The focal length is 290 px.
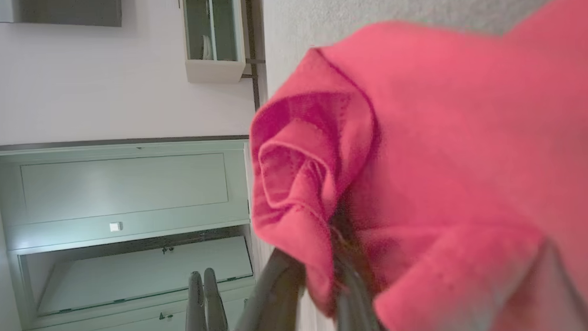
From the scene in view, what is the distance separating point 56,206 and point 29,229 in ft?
0.89

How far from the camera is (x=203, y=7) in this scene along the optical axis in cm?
200.0

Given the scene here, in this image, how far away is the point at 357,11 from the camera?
0.19 meters

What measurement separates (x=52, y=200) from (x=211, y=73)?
5.018ft

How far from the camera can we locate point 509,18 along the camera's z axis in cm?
9.0

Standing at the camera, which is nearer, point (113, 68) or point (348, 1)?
point (348, 1)

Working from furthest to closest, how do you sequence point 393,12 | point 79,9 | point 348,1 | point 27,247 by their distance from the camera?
point 27,247 → point 79,9 → point 348,1 → point 393,12

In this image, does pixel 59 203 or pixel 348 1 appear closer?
pixel 348 1

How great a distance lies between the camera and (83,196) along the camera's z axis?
7.502ft

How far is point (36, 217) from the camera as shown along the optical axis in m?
2.22

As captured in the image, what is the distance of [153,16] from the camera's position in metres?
2.06

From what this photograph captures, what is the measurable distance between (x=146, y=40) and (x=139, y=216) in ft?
4.31

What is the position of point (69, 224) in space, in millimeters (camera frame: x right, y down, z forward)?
(-1717, 450, 2274)

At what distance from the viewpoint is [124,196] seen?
2.35m

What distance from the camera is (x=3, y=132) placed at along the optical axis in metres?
1.89

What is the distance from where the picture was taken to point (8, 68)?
1.90 m

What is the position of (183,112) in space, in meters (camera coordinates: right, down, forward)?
(-0.791, -0.378, 2.174)

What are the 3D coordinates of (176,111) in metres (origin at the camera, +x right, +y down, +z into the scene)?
(-0.837, -0.384, 2.165)

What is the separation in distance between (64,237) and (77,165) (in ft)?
1.87

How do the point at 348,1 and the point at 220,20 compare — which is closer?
the point at 348,1

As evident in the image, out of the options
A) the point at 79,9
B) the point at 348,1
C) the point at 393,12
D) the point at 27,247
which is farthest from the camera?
the point at 27,247

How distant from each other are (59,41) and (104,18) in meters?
0.32

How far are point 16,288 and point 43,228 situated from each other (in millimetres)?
507
